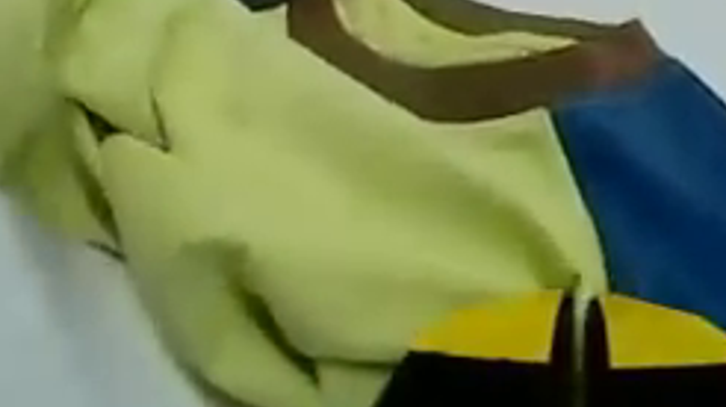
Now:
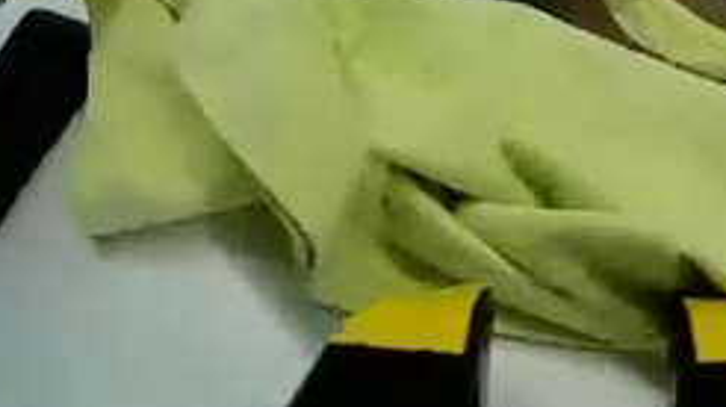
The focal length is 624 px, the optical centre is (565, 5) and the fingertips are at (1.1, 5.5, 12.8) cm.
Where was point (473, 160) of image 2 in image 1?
[131, 116]
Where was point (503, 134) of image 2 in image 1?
[151, 96]
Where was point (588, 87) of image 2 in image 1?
[233, 67]
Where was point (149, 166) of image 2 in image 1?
out of view
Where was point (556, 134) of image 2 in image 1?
[189, 104]
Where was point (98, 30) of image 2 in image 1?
out of view
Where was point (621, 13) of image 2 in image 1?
[342, 2]
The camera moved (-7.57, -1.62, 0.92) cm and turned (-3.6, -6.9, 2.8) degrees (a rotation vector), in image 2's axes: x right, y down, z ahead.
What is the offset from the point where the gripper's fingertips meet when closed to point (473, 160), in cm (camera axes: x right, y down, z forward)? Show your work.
Match in image 1: (131, 116)
Lens distortion: too large to triangulate
Depth ~ 13.9 cm
Right of the camera ~ -2.1 cm
Down from the camera ~ 3.6 cm
From the fingertips = (right, down, depth) - fingertips = (-2.1, 3.6, 13.9) - (1.1, 5.5, 12.8) = (-3.2, -1.9, 1.1) cm
Between the fingers? no
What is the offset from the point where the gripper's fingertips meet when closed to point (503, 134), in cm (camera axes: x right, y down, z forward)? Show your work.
Match in image 1: (151, 96)
Lens distortion: too large to triangulate
Depth ~ 14.3 cm
Right of the camera = (x - centre x) * depth / focal length = (503 - 565) * 14.3 / 624 = -1.4 cm
Down from the camera = (y - centre y) * depth / focal length = (134 - 5) * 14.3 / 624 = 3.0 cm
From the fingertips = (right, down, depth) - fingertips = (-1.4, 3.0, 14.3) - (1.1, 5.5, 12.8) = (-2.5, -2.5, 1.5) cm
Between the fingers? no
